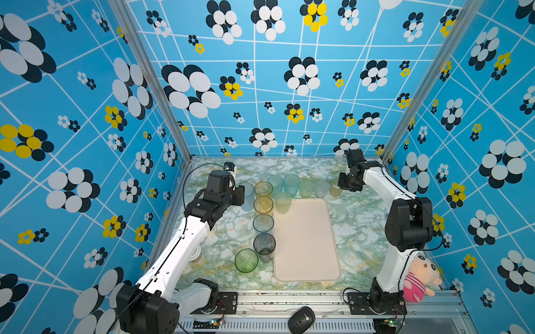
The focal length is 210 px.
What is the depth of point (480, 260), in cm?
69.2
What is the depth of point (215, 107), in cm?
102.7
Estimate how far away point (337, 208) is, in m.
1.016
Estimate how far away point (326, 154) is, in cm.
127.2
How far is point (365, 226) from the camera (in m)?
0.947
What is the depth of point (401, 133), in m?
1.093
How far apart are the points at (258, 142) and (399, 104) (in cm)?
74.6
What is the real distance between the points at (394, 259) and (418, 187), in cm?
57.2
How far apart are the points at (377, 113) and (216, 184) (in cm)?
90.2
